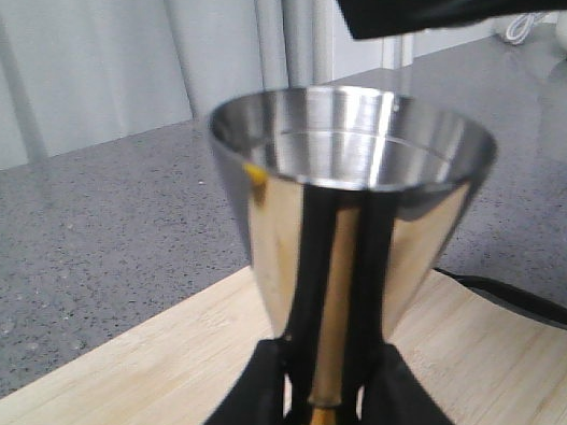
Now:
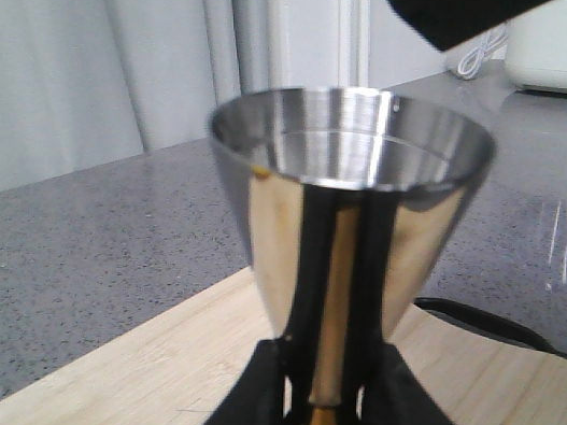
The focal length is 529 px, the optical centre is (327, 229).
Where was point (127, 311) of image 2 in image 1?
[187, 275]
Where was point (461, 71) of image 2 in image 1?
[509, 36]
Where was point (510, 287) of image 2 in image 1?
[553, 268]
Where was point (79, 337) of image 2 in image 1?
[144, 298]
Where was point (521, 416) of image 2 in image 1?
[561, 396]
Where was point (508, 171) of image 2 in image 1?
[555, 147]
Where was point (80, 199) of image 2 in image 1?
[135, 164]
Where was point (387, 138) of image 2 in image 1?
moved
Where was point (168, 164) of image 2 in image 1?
hidden
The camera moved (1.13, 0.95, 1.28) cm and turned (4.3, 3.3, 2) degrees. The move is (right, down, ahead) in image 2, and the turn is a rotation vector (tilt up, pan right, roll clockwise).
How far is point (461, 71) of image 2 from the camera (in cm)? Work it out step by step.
Same point in image 1: (509, 36)
Lens distortion: small
Without the rotation = (509, 36) rotated by (-4.3, -3.3, -2) degrees = (466, 77)
Parallax in y = 77 − 71 = 6 px, too small to triangulate
Estimated depth ≈ 101.5 cm
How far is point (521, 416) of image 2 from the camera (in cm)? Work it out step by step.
Same point in image 1: (561, 396)
Lens distortion: small
Without the rotation = (561, 396) rotated by (-4.3, -3.3, -2) degrees = (537, 428)
Parallax in x = 537 − 521 = 16 px
Pixels from centre = 537 − 327 = 210 px
Depth = (focal length × move right − pixels from centre × move ahead) / parallax = (529 × 1.13 − 210 × 1.28) / 16 = (597.77 − 268.8) / 16 = 328.97 / 16 = 20.6 cm
